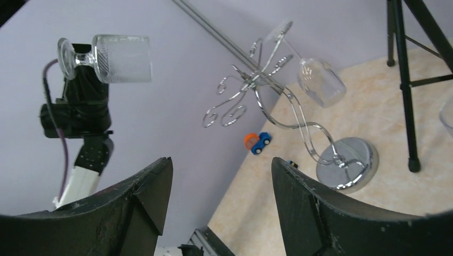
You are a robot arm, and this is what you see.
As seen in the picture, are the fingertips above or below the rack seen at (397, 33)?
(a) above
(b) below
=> b
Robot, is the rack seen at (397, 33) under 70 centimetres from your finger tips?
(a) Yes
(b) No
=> a
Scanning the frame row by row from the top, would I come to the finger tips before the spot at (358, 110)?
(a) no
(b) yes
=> a
